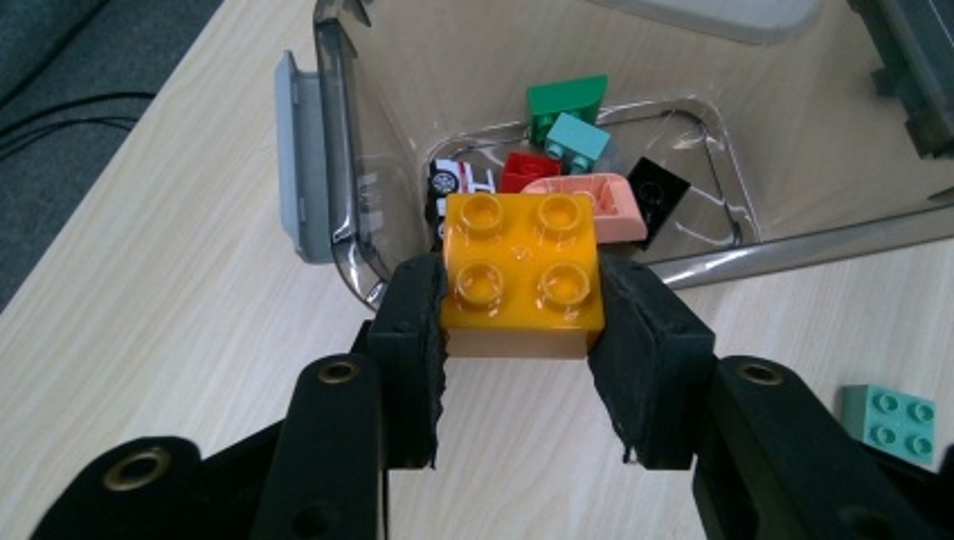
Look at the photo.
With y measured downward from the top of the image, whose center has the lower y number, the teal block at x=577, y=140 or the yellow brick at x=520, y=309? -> the teal block
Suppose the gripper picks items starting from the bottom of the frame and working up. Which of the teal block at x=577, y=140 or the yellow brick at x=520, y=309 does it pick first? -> the yellow brick
